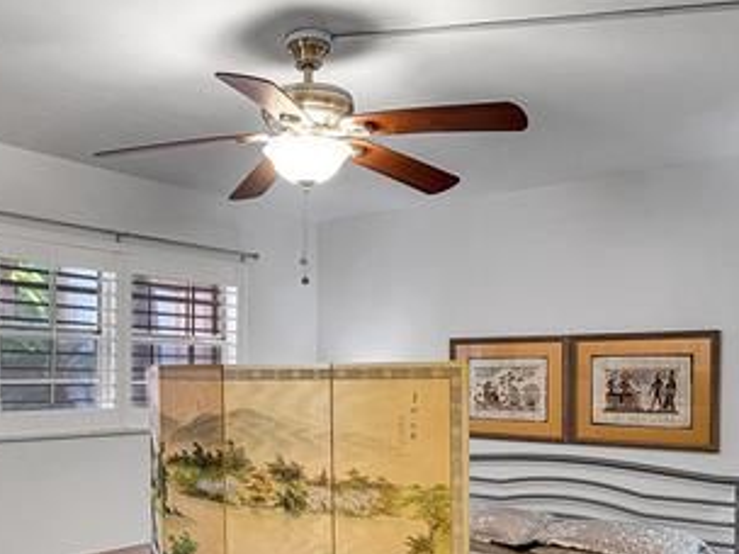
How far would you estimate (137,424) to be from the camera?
4.10m

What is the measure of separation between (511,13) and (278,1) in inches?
27.2

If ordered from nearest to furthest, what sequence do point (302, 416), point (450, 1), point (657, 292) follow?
point (302, 416), point (450, 1), point (657, 292)

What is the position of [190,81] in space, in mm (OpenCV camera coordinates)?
(-693, -714, 2948)

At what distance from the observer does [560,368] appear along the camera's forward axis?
451cm

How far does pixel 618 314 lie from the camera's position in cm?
441

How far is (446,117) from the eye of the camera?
95.0 inches

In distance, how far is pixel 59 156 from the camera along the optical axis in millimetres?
3817

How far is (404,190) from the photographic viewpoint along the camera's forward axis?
15.6 ft

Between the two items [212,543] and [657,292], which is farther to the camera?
[657,292]

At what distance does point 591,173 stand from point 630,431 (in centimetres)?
138

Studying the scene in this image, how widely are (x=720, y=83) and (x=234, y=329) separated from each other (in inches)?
112

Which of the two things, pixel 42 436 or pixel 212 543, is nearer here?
pixel 212 543

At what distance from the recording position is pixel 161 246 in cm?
435

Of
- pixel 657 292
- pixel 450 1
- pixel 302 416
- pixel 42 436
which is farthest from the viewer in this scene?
pixel 657 292

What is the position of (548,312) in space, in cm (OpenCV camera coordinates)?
(96, 24, 462)

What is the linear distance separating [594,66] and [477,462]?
251 cm

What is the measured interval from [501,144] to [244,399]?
2236mm

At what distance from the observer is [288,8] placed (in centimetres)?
241

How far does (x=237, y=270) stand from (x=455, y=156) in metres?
1.59

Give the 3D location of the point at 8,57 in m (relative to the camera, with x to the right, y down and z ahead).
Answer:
(-1.26, -0.75, 2.62)

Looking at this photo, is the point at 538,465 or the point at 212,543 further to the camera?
the point at 538,465

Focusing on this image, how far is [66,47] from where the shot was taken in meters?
2.58
